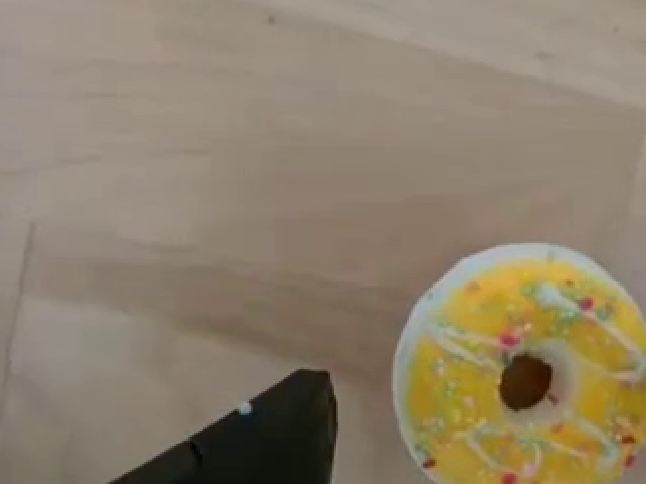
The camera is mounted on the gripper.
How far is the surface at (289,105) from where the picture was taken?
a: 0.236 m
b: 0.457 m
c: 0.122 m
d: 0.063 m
c

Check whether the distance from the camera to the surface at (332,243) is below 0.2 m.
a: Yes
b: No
a

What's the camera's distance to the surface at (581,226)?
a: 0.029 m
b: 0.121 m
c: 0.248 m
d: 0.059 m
b

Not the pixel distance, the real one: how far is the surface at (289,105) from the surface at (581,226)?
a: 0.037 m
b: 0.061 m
b

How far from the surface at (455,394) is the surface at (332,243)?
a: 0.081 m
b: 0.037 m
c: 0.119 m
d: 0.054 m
b

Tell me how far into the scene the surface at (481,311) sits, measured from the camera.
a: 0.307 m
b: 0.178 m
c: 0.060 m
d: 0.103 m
d

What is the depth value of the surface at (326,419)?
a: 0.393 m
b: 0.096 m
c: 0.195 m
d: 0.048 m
b

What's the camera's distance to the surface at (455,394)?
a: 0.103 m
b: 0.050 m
a

